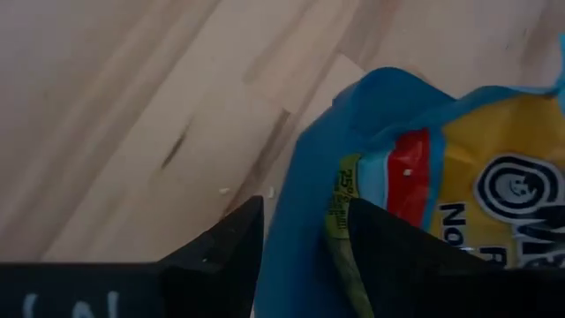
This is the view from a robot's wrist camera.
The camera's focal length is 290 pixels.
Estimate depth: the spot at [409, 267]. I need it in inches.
~2.5 in

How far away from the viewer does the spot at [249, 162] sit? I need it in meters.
~0.151 m

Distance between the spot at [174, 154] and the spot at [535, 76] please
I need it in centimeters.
~28.8 cm

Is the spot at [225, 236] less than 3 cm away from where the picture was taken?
No

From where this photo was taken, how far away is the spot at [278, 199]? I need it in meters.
~0.155 m

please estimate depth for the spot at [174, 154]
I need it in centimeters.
~13.8 cm

